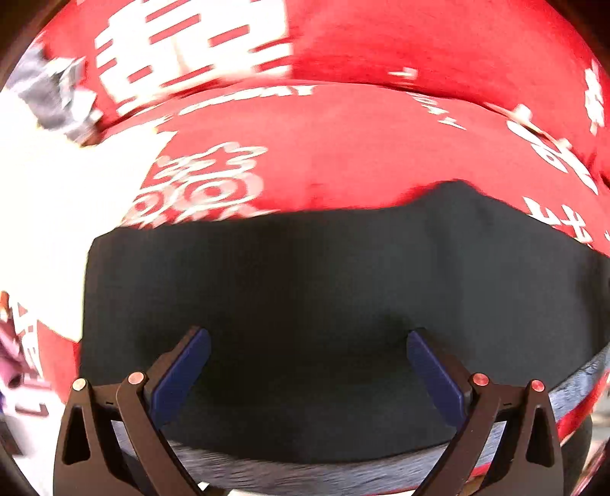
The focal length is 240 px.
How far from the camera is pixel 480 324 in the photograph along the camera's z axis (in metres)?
0.12

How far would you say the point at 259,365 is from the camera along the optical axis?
122 millimetres

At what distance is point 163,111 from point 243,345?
1.351ft

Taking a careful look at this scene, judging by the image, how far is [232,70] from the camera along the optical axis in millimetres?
285

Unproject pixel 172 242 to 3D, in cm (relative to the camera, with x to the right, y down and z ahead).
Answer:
(-9.3, -1.2, 14.3)

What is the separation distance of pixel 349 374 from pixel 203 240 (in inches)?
4.84

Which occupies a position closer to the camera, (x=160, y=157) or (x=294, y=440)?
(x=294, y=440)

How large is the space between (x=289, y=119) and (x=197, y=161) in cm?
13.7

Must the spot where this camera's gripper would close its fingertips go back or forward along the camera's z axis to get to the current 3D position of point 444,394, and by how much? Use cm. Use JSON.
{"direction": "back", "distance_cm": 6.4}

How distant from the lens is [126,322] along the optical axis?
0.12 m

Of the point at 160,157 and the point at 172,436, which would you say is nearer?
the point at 172,436

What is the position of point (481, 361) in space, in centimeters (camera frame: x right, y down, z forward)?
(11.4, 6.7, 11.2)

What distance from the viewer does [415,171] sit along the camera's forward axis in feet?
0.66

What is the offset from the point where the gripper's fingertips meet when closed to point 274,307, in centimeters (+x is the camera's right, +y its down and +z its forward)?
(-1.8, -0.7, 0.3)

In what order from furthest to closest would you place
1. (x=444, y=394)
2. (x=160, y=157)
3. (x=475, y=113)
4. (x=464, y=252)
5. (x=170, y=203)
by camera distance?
(x=475, y=113) → (x=160, y=157) → (x=170, y=203) → (x=464, y=252) → (x=444, y=394)

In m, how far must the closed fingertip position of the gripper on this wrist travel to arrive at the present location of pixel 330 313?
0.01

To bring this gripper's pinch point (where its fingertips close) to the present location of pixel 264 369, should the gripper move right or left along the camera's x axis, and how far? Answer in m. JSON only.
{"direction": "left", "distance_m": 0.024}

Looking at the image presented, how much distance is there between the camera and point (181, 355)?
8.2cm

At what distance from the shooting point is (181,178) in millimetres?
211

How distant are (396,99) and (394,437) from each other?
0.41 metres

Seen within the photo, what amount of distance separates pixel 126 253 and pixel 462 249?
242mm

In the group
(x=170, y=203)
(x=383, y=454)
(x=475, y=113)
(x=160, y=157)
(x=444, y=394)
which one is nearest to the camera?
(x=444, y=394)

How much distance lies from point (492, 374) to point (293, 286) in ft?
0.49

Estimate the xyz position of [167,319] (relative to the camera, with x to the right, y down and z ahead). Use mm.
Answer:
(-88, 37, 128)

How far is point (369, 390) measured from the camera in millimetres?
115

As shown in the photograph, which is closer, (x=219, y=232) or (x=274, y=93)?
(x=219, y=232)

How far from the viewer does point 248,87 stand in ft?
0.95
